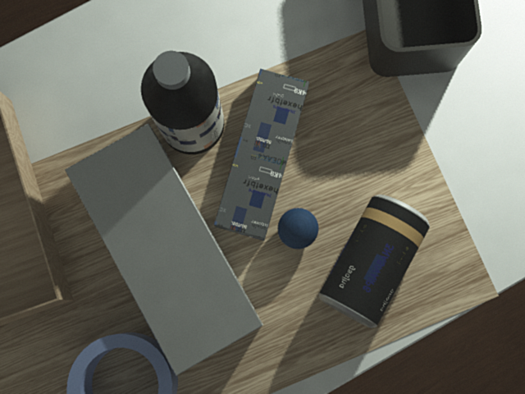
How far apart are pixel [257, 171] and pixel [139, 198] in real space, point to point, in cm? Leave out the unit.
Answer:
12.7
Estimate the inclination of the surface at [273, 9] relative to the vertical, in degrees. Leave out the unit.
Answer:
90
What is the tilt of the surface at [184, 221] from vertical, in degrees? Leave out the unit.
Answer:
90
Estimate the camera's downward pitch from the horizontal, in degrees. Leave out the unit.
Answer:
81
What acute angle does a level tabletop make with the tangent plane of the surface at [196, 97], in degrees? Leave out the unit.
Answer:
60
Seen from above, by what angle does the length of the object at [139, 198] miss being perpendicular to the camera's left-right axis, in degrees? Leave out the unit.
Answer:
29
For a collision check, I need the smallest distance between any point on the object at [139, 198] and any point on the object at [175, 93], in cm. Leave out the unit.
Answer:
0.6
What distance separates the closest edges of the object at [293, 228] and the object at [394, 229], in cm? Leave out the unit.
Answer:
3.0
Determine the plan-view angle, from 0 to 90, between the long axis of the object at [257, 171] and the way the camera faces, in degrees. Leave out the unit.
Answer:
17
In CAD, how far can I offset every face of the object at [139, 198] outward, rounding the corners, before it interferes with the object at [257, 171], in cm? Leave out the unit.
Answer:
0.7
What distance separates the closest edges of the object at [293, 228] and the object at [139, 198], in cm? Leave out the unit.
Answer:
5.9
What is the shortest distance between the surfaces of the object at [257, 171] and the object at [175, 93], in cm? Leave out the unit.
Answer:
2.2
